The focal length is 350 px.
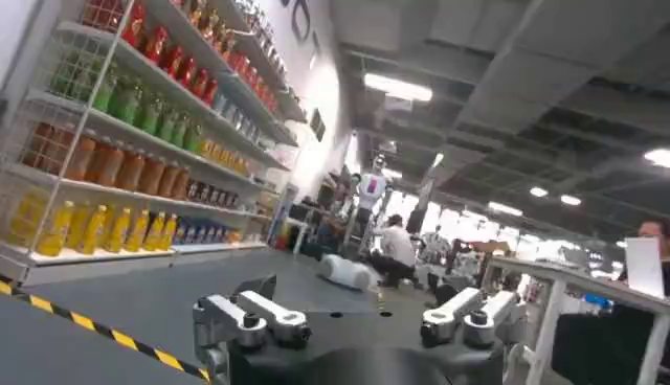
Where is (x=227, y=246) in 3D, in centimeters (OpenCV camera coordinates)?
(-110.7, 46.8, 344.2)

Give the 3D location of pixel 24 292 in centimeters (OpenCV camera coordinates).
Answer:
(-121.7, 36.0, 132.8)

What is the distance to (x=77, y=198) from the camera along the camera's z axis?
1.550m

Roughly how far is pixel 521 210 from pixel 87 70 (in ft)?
26.250

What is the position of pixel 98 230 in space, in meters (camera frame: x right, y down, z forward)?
(-1.159, 0.151, 1.657)

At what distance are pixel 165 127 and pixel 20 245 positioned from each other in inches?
34.37

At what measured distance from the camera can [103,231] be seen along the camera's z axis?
1.755 meters

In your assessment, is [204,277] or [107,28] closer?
[107,28]

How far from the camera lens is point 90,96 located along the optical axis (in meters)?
1.380

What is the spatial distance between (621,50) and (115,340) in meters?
4.867

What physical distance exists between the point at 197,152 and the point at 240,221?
1617 mm

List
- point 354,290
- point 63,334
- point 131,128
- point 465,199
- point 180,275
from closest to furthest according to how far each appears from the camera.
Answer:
point 63,334 → point 131,128 → point 180,275 → point 354,290 → point 465,199

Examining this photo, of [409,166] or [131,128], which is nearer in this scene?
[131,128]

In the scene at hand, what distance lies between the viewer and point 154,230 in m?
2.132

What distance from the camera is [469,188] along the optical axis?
7.763 meters

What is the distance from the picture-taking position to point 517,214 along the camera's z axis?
758.2 cm

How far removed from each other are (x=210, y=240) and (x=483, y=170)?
6504mm

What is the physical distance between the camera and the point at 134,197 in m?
1.905

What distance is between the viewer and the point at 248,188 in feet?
13.088

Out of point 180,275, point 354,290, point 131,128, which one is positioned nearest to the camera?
point 131,128

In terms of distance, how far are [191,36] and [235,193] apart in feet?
6.223

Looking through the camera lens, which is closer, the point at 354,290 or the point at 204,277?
the point at 204,277

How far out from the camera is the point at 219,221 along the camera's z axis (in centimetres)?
325.5
